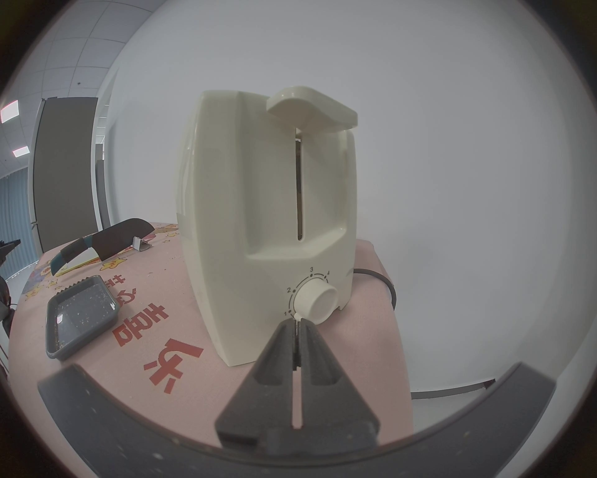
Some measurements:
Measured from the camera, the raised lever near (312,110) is 61 millimetres away.
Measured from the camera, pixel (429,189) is 275 millimetres away.
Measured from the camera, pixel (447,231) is 280 millimetres away.
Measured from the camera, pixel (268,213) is 77 millimetres away.
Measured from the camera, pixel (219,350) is 86 millimetres away.
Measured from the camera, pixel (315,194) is 96 millimetres away.
